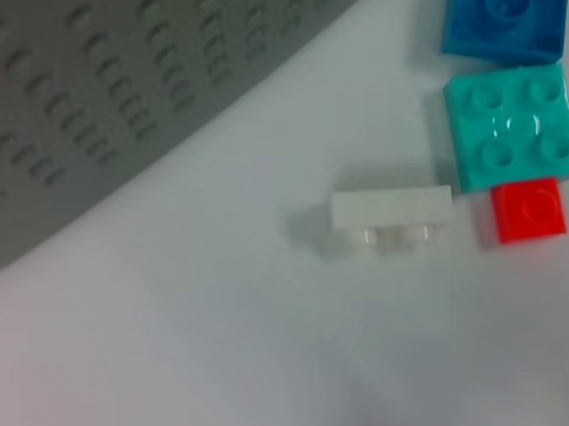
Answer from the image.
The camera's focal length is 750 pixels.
1. I want to know how far point [533, 322] is from the camera. Use centimetres. No need to be exact. Number only.
20
2. What's the range from the camera to point [526, 68]? Use centimetres. No need to be exact. Number only.
20
3. I'd like to know the distance between point [12, 199] and point [68, 133]. Use centimetres. No need to be exact. Number only.
2
4. Need depth of point [229, 224] from the camera. Use centimetres. No need to be exact. Number only.
20
5. How far into the scene is point [193, 410], counting from the camera? Use centimetres. No need to be exact. Number only.
20
6. Check the photo: how much farther is point [350, 133] than point [12, 199]? Use centimetres. No need to be exact. Number only.
6
